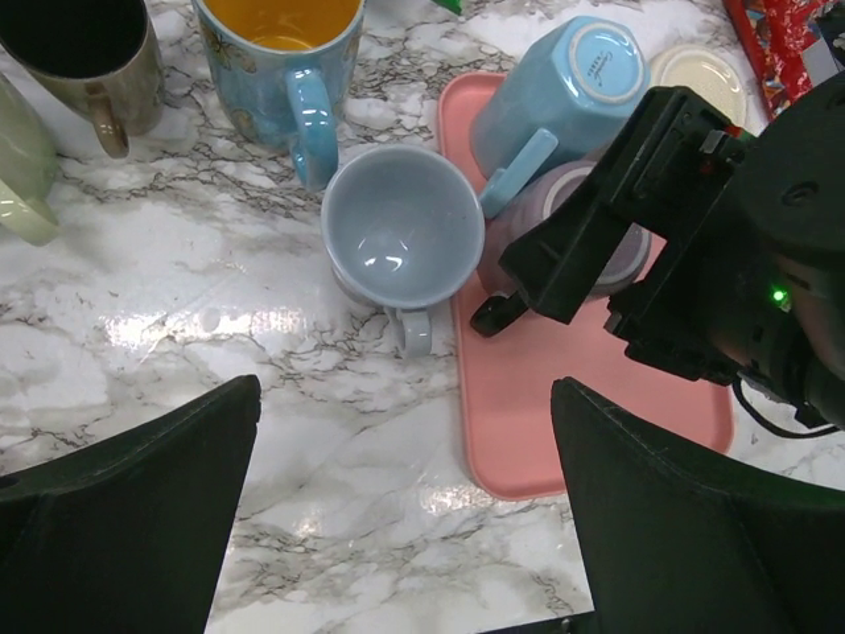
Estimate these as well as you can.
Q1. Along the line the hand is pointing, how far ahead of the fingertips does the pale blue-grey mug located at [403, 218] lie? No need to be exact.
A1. Estimated 7 in.

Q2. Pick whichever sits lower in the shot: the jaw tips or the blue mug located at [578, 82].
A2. In the shot, the jaw tips appear lower than the blue mug located at [578, 82].

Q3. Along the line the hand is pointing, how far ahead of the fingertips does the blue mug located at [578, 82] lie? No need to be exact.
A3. Estimated 8 in.

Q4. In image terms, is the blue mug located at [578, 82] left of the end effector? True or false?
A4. False.

